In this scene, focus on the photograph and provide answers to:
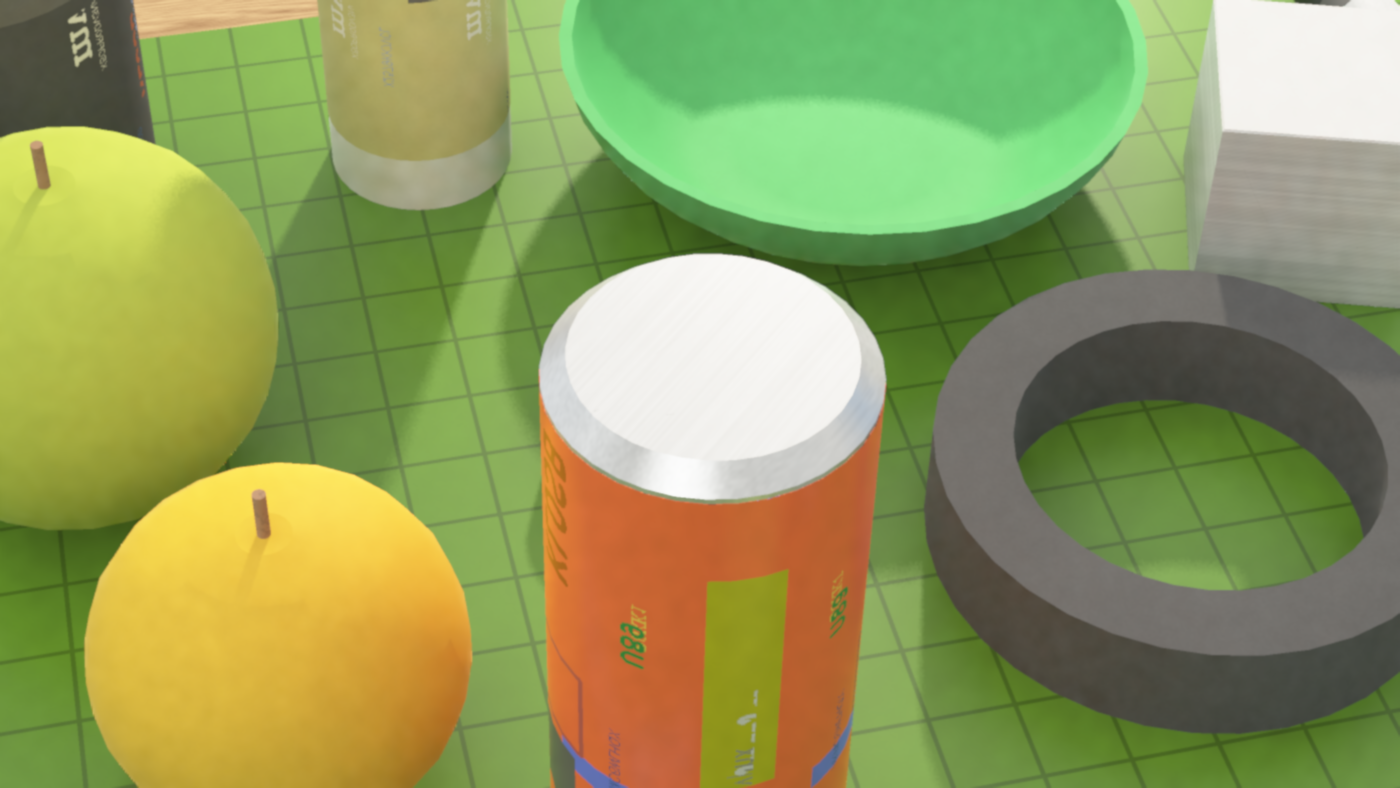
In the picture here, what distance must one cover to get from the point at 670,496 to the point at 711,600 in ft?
0.08

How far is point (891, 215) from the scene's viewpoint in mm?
633

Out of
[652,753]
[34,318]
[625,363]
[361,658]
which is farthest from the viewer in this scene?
[34,318]

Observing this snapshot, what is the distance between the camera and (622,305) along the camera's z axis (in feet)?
1.38

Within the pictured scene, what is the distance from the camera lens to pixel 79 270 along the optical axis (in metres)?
0.51

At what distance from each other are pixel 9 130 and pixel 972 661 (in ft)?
0.76

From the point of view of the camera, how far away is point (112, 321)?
514 mm

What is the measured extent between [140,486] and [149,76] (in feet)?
0.56

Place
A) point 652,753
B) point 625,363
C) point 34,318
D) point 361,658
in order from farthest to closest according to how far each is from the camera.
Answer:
1. point 34,318
2. point 361,658
3. point 652,753
4. point 625,363

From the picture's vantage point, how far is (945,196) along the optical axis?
0.64 meters

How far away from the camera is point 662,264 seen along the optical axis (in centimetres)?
42.6

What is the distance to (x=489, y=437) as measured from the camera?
585 mm

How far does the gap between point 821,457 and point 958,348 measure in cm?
21.1

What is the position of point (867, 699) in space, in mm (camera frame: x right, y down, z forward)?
(33, 60, 536)

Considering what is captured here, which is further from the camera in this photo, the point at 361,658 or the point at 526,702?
the point at 526,702

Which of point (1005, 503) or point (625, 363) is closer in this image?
point (625, 363)

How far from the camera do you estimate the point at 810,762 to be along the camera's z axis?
453 millimetres

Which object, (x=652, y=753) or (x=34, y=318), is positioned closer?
(x=652, y=753)

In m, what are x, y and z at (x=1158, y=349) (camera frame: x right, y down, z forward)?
(0.099, -0.010, 0.586)

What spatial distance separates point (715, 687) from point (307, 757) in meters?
0.08

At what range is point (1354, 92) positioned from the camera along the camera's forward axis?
1.963 ft

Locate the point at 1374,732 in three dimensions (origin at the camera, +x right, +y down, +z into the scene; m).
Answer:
(0.132, 0.067, 0.533)

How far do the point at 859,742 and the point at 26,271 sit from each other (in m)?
0.18
